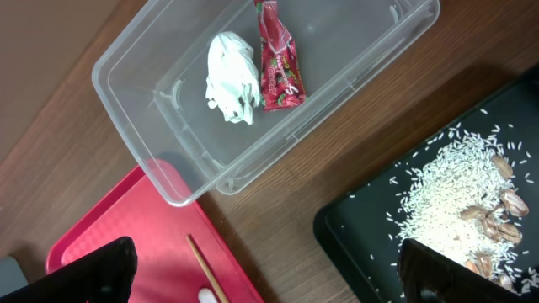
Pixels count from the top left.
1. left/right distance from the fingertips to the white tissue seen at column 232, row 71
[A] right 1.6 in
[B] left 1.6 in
B
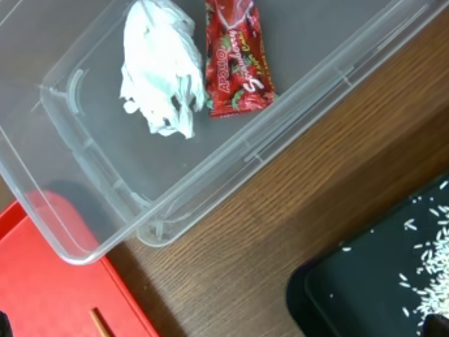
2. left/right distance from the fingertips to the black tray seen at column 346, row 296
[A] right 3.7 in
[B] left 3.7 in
A
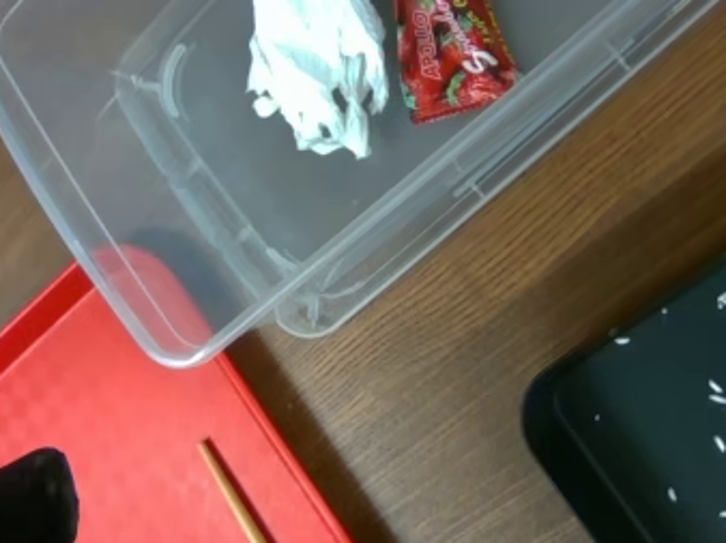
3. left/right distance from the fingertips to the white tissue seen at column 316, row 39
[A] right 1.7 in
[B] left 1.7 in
B
